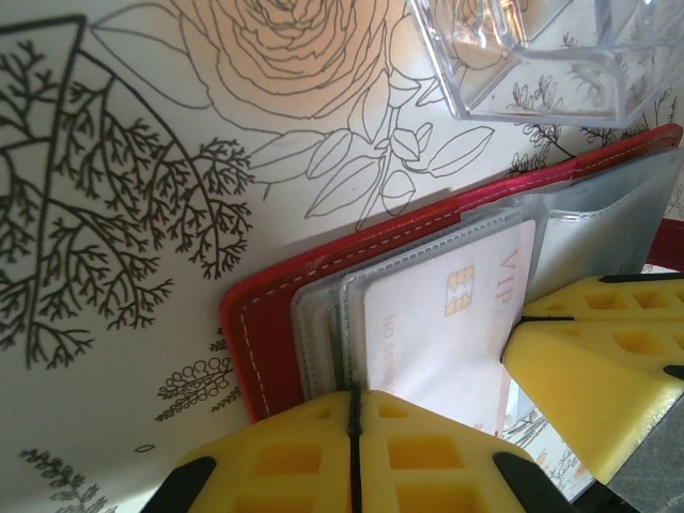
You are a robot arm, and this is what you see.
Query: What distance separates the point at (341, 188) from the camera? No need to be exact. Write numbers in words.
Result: three inches
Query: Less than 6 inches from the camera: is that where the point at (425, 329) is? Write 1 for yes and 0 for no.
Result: 1
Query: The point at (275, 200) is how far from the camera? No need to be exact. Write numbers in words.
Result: three inches
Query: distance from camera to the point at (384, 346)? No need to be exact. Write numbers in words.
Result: four inches
